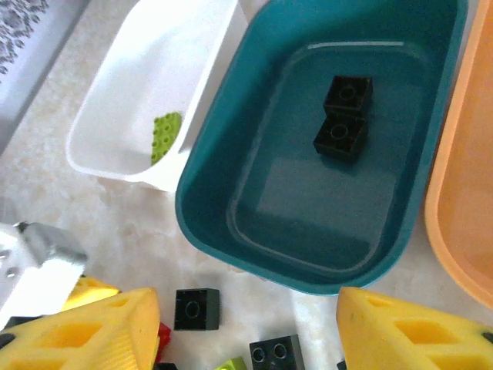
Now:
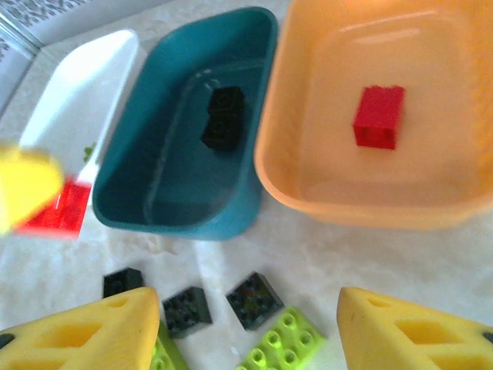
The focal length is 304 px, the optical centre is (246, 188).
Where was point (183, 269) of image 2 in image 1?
[272, 301]
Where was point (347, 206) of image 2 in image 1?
out of view
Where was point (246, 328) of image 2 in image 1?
out of view
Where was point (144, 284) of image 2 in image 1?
[220, 305]
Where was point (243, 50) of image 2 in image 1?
[381, 26]
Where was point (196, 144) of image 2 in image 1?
[297, 142]
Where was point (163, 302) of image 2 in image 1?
[251, 345]
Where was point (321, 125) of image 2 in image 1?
[489, 156]
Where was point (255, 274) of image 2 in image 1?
hidden
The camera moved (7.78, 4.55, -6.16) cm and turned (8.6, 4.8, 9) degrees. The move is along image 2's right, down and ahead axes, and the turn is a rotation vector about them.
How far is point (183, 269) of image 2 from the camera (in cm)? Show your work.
Match in image 1: (272, 301)
Lens distortion: small
Without the rotation = (272, 301) rotated by (-8.6, -4.8, -9) degrees = (270, 351)
Disparity in x = 270 − 183 = 87 px
Pixels from centre = 270 − 246 = 24 px
Depth = (focal length × move right − pixels from centre × move ahead) / disparity = (304 × 7.78 − 24 × (-6.16)) / 87 = (2365.12 − (-147.84)) / 87 = 2512.96 / 87 = 28.9 cm
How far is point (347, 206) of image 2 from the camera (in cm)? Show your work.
Match in image 1: out of view, so can't triangulate
Depth ≈ 18.2 cm
